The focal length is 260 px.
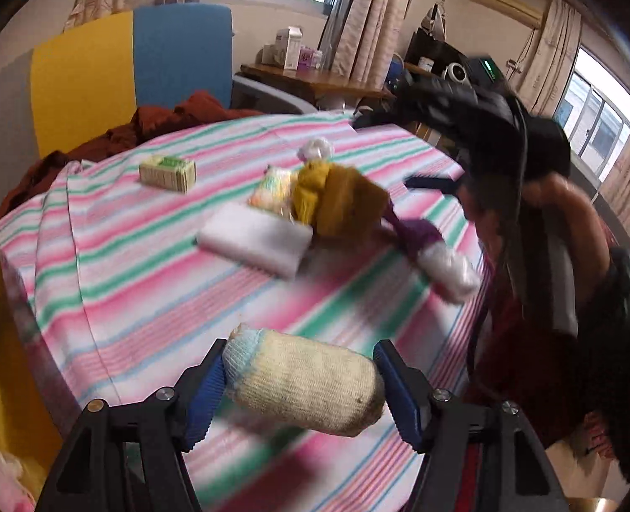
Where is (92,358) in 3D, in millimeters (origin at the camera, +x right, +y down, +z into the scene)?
(-159, 71, 120)

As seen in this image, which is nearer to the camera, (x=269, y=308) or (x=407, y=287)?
(x=269, y=308)

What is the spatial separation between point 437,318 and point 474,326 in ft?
0.169

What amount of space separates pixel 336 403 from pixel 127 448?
0.139 m

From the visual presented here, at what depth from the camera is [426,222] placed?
0.929 ft

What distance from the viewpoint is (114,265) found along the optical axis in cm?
18.1

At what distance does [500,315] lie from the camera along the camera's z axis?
0.227m

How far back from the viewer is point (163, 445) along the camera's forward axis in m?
0.044

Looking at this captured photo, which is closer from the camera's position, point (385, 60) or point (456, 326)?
point (456, 326)

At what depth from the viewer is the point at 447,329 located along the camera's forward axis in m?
0.220

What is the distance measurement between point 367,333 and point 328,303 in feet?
0.134

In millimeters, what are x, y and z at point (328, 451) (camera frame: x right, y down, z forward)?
(10, 124, 129)

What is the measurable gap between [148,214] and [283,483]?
0.905ft

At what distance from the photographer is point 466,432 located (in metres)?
0.050

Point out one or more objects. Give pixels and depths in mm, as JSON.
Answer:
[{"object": "snack packet", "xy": [272, 186], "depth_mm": 280}, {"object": "white sponge block", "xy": [253, 243], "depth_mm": 217}, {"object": "yellow plush toy", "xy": [341, 199], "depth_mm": 234}, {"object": "small green box", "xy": [168, 174], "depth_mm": 254}, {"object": "striped tablecloth", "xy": [161, 282], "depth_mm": 186}]

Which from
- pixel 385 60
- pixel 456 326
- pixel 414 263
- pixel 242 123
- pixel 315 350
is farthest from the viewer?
pixel 385 60

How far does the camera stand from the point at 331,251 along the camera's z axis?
0.256m

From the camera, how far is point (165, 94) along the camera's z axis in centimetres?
63.3
